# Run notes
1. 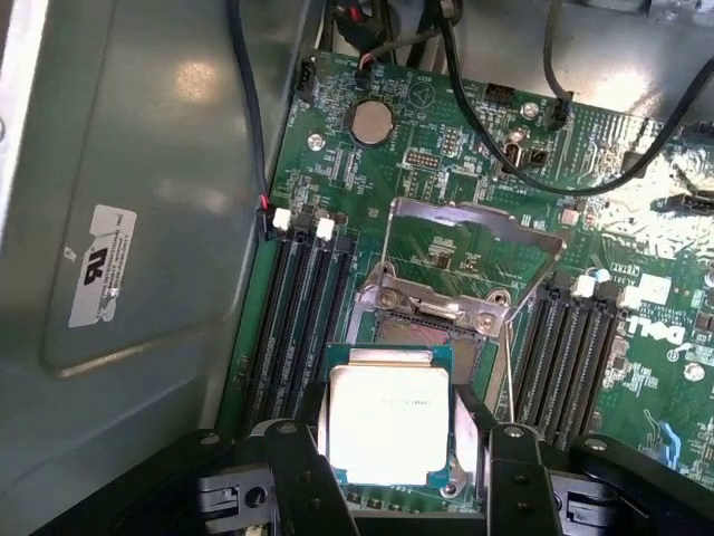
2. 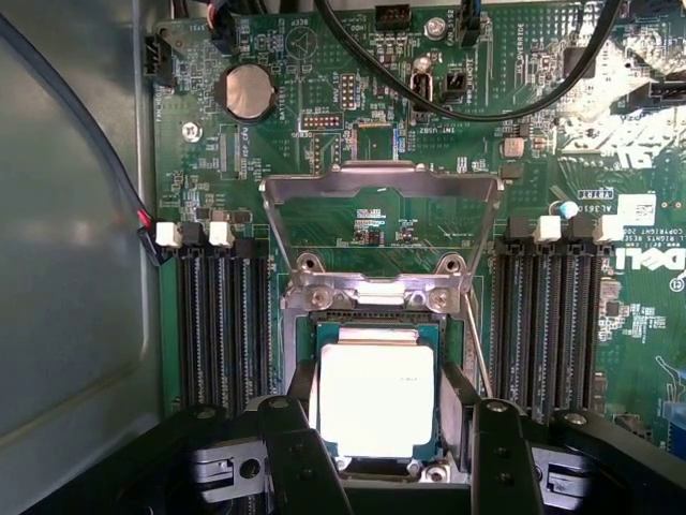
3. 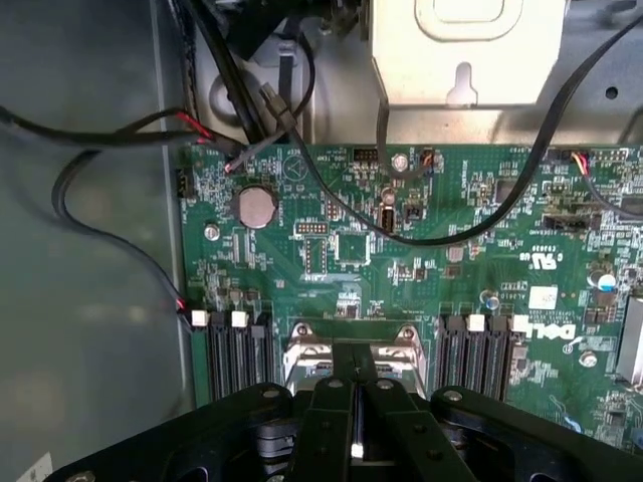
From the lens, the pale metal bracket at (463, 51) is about 10 centimeters away.
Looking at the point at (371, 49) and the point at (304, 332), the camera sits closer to the point at (371, 49).
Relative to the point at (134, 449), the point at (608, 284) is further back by 11 centimeters.
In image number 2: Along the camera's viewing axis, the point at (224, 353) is 17 centimeters out.
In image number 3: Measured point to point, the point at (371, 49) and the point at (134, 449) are 11 centimeters apart.
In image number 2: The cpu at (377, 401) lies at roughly 15 centimeters from the camera.
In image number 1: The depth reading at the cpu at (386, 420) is 14 centimeters.
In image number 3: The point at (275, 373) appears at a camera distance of 22 centimeters.
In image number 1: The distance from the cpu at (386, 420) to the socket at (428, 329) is 7 centimeters.
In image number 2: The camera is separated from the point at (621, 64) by 15 centimeters.
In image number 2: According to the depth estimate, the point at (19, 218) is 11 centimeters from the camera.
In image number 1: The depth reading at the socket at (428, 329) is 21 centimeters.
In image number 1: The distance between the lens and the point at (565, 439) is 21 centimeters.
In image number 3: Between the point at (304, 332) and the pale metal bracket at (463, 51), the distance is 16 centimeters.
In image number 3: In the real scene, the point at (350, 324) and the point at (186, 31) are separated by 17 centimeters, point to point.
